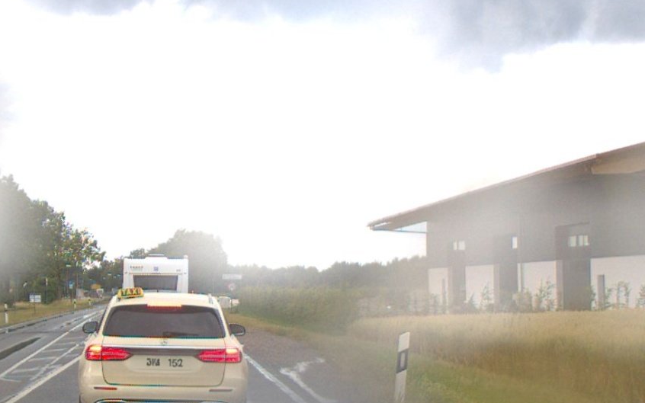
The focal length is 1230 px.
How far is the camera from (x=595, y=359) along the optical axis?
2117 centimetres

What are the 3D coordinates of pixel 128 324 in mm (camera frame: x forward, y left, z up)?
(12424, 1976, -1197)

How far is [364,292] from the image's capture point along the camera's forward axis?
2018 inches

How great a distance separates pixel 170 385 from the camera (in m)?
12.2

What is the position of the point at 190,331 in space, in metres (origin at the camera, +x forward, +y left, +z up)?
(12.44, 1.34, -1.26)

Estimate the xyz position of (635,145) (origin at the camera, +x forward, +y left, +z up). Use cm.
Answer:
(5522, -1337, 226)

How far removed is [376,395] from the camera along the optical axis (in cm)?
1558

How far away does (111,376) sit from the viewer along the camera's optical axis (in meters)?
12.3

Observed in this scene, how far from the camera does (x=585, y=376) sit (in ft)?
70.7

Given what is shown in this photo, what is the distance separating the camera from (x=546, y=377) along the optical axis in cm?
2309

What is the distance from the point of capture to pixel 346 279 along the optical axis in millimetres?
52345

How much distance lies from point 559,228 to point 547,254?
2.45 metres

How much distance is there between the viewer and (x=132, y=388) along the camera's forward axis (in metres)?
12.2
